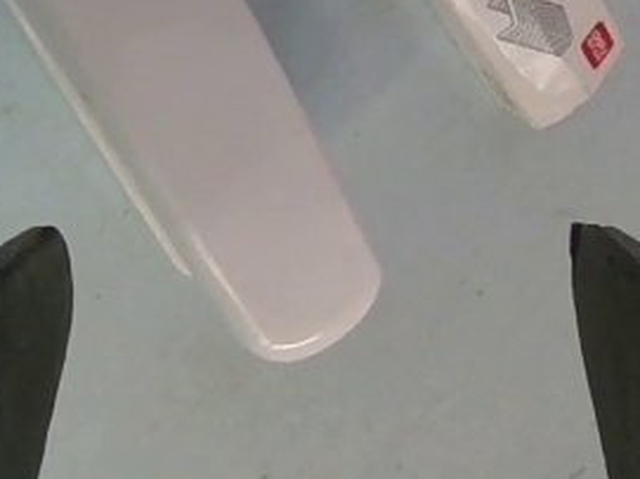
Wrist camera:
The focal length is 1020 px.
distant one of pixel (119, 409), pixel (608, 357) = pixel (119, 409)
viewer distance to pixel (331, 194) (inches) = 6.6
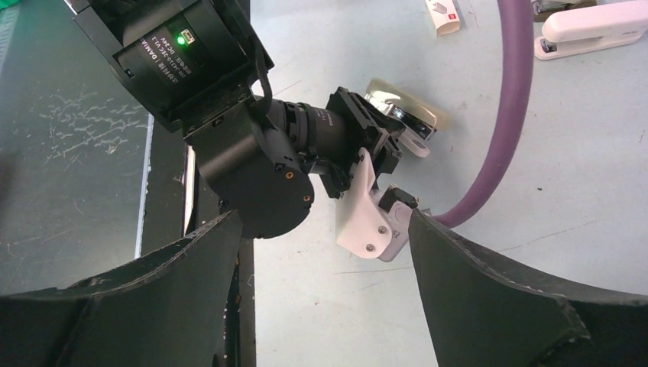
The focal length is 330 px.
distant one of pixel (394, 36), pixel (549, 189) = pixel (394, 36)
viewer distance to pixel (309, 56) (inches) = 18.1
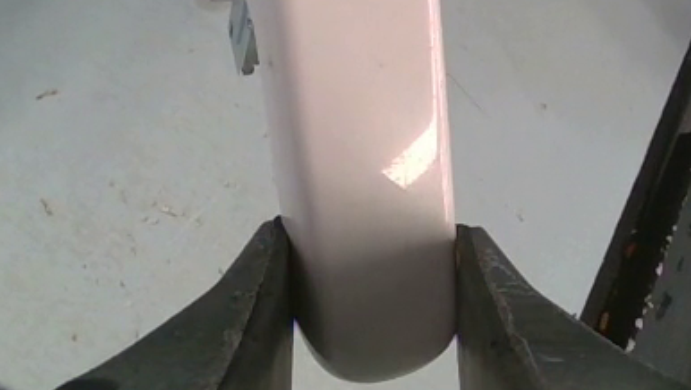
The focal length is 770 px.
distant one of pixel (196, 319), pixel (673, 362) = pixel (673, 362)
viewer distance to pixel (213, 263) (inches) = 11.0
